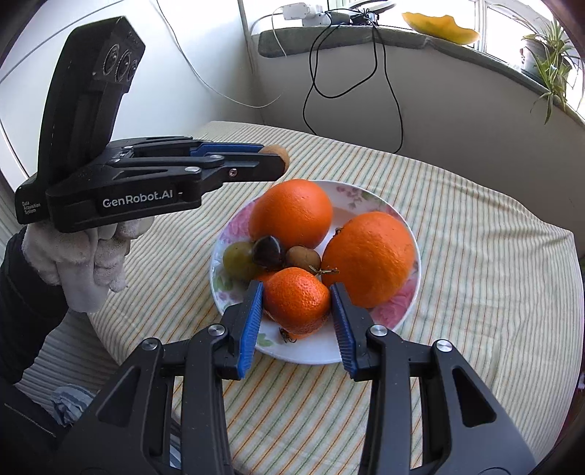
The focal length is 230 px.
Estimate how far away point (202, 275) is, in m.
0.217
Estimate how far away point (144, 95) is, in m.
0.319
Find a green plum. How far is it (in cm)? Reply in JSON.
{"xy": [239, 260], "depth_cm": 17.2}
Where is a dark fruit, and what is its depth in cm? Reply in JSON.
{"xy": [268, 251], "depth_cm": 16.1}
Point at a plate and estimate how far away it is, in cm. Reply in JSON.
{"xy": [314, 350], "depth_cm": 13.5}
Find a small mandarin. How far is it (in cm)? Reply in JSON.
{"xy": [297, 300], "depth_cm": 10.6}
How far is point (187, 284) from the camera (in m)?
0.213
